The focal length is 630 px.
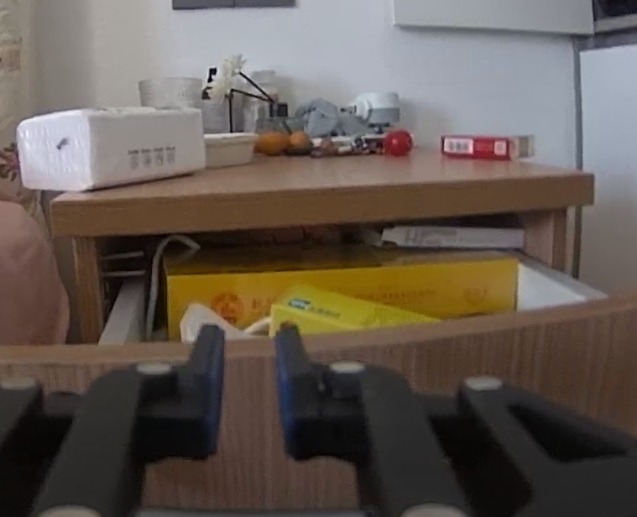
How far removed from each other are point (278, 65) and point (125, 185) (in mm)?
450

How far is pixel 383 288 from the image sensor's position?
1.477 ft

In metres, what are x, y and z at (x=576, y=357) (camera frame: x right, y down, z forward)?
(0.105, 0.041, 0.235)

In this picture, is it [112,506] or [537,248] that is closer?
[112,506]

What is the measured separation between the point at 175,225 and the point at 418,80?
0.595 meters

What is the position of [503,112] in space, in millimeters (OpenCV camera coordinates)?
(293, -222, 927)

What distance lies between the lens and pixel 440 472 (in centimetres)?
7.5

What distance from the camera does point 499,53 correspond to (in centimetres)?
90.3

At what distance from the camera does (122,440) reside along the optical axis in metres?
0.079

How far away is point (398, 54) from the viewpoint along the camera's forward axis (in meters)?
0.871

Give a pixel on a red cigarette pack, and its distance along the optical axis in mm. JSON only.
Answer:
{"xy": [484, 145], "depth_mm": 594}

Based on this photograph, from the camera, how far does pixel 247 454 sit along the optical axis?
0.711ft

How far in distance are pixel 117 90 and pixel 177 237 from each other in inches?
16.06

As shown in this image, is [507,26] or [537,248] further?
[507,26]

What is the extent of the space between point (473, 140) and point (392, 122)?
0.803 feet

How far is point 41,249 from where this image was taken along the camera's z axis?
0.600 meters

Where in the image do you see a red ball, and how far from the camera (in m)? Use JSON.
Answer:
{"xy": [398, 140], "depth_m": 0.662}

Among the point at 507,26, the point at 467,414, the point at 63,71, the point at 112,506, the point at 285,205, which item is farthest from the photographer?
the point at 507,26

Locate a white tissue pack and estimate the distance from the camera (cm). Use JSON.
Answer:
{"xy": [112, 159], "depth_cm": 43.2}

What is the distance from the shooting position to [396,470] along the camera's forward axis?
0.075m

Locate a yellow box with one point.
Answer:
(346, 284)
